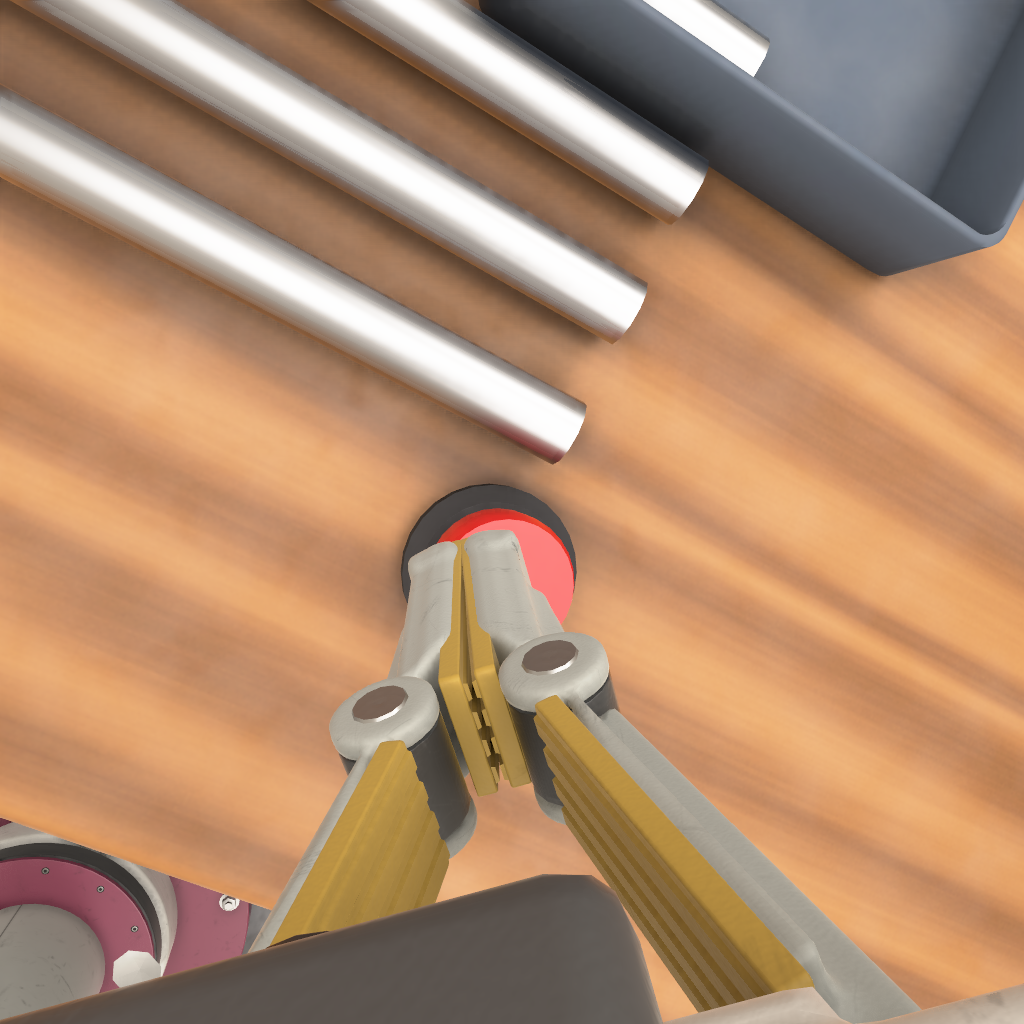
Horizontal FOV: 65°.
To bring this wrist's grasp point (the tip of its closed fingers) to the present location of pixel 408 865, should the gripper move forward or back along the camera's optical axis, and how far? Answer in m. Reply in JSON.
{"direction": "back", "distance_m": 0.061}

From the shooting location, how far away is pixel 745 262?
1.071ft

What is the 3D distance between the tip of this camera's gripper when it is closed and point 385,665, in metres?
0.151

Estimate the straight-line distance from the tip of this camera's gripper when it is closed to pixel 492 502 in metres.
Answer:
0.131

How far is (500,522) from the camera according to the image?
0.908ft

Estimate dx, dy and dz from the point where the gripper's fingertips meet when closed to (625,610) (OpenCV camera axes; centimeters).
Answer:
(5.4, 1.8, 15.9)

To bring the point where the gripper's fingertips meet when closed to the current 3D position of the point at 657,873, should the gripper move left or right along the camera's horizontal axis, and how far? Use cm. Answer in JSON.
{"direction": "right", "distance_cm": 2.3}

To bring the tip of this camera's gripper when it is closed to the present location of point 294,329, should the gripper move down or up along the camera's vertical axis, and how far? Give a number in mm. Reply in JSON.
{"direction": "up", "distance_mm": 84}

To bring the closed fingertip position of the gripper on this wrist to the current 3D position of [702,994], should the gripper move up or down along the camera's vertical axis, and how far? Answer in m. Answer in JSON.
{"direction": "down", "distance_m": 0.029}

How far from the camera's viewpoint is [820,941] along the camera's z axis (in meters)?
0.077

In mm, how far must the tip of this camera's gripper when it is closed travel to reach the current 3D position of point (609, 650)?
170

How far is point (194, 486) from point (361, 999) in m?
0.283

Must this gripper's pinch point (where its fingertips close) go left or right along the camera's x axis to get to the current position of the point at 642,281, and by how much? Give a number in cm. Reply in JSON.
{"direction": "right", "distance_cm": 5.5}

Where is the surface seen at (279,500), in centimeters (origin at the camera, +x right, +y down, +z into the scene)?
(-8.6, -0.4, 29.8)

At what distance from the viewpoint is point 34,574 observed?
0.283 m

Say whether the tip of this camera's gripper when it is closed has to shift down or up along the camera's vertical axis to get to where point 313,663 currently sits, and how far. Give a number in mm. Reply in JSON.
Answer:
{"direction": "down", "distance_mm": 36}

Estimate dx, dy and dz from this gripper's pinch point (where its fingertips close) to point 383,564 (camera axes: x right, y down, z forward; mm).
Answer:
(-42, -2, 137)

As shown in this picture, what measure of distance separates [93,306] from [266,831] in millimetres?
202

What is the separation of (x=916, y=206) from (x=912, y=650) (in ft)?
0.627

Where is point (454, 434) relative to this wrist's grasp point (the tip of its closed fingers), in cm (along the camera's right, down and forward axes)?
(-1.5, -5.2, 13.8)
